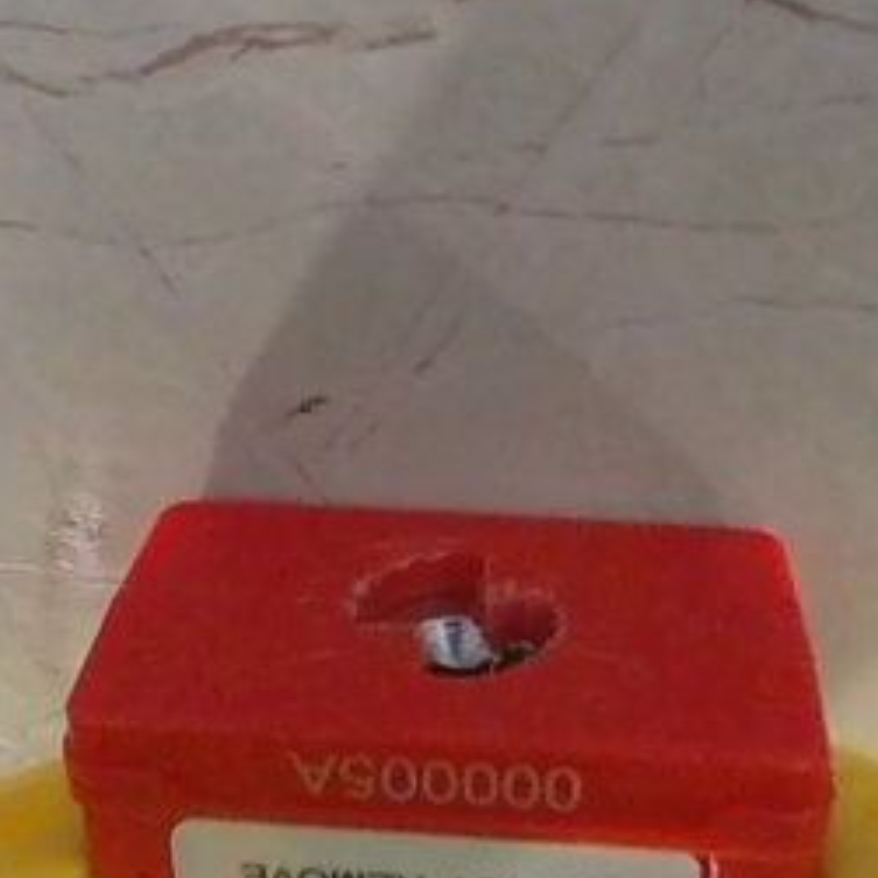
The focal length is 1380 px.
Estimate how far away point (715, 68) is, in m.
0.071
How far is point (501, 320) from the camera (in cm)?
7.8
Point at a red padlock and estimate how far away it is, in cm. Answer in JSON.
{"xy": [452, 799], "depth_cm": 6.7}
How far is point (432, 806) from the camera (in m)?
0.067
